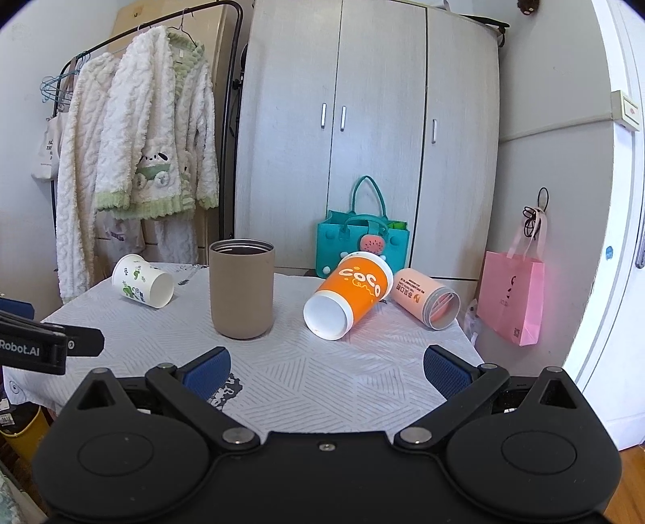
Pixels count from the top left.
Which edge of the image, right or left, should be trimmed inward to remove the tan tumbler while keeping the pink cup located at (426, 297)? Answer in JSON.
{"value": "left"}
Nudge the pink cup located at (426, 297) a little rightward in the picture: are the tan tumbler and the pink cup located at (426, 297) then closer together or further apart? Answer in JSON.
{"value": "further apart"}
